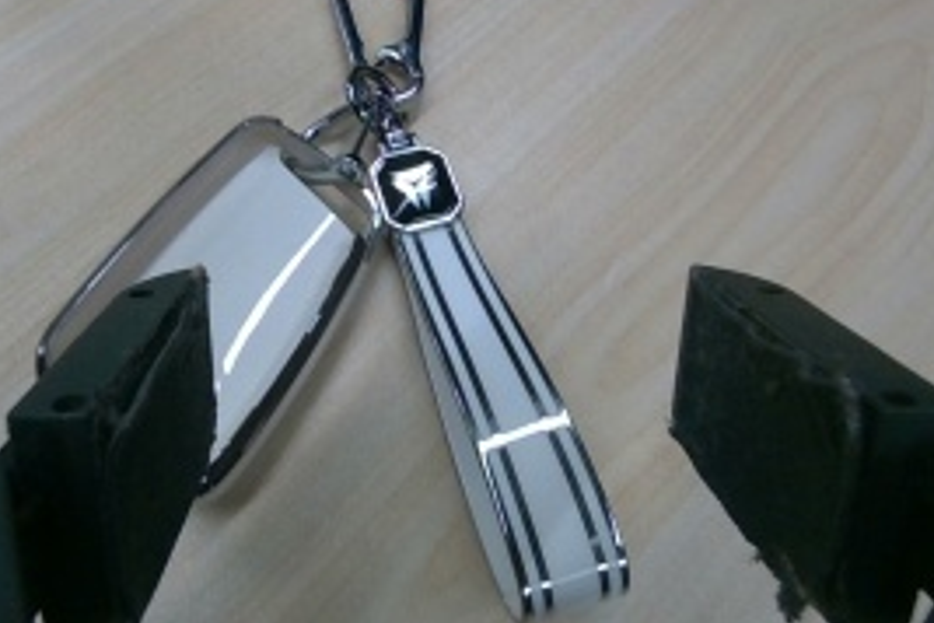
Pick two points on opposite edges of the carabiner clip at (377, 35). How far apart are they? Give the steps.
Physical size ~ 1.8 cm
Opposite edges: (341, 35), (421, 35)
Size in the image = 421 - 341 = 80 px
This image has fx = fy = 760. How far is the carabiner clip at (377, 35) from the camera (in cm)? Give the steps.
Distance = focal length * physical size / size in the image = 760 * 1.8 / 80 = 17.1 cm
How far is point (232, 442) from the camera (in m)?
0.125
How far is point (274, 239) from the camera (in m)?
0.137
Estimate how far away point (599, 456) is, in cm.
13.8
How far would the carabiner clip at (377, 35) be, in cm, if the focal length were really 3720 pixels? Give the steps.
Distance = focal length * physical size / size in the image = 3720 * 1.8 / 80 = 83.7 cm
